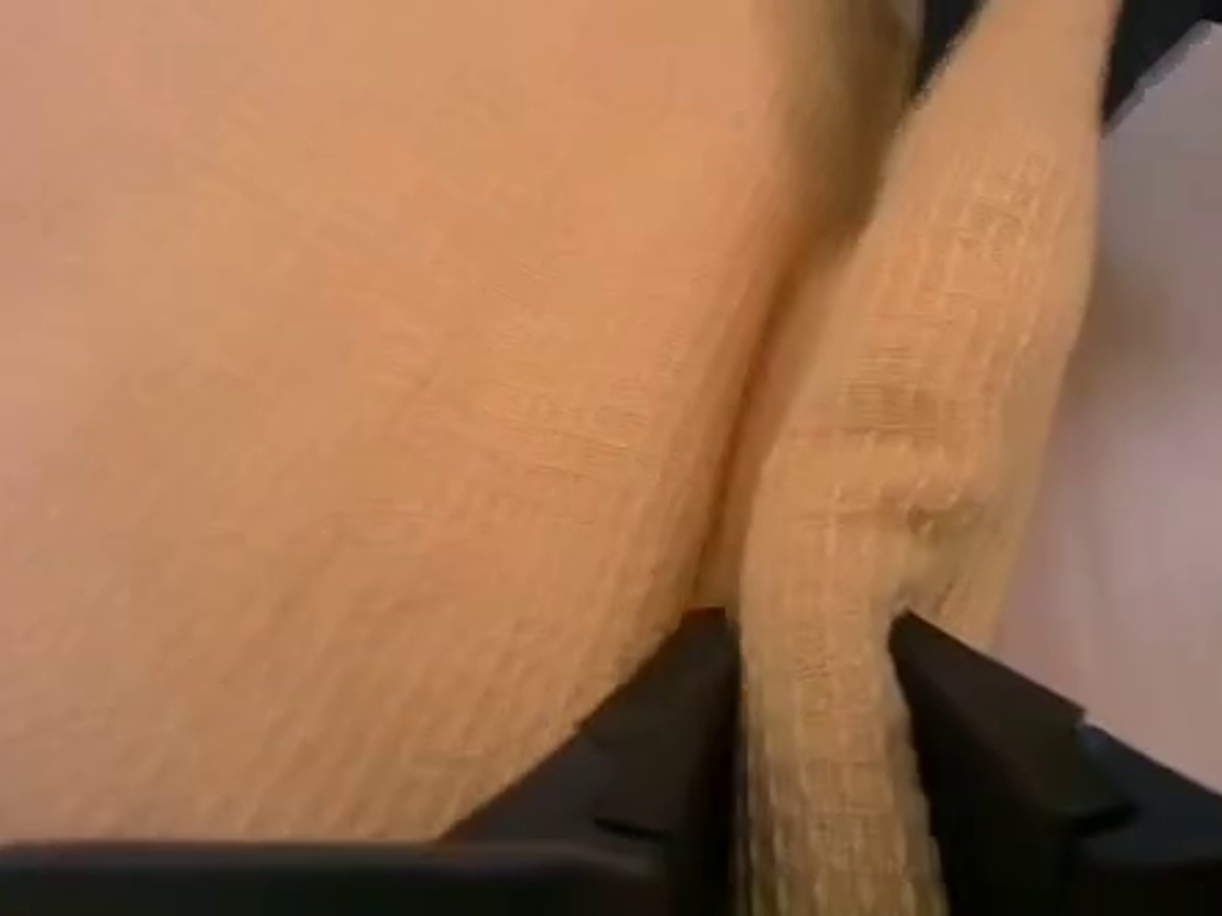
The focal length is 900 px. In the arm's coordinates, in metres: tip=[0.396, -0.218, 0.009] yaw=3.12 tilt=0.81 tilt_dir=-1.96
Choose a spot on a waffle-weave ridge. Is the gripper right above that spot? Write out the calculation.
Waffle-weave ridge: at (828, 746)
Going straight down, the gripper lands at: (793, 662)
Gap right in the image ~ -0.004 m
Gap up in the image ~ -0.012 m
Image right, in the arm's axes = (cos(yaw), sin(yaw)) = (cos(3.12), sin(3.12)) = (-1.000, 0.022)
Image up, in the arm's axes = (-sin(yaw), cos(yaw)) = (-0.022, -1.000)
Move = gap right * image right + gap up * image up = -0.004 * (-1.000, 0.022) + (-0.012) * (-0.022, -1.000) = (0.004, 0.012) m
Goal = tip + move = (0.396, -0.218) + (0.004, 0.012) = (0.400, -0.206) m
Length of the move = sqrt(0.004**2 + 0.012**2) = 0.013 m
Lined up (within 0.02 m)? 0.013 < 0.02, so yes
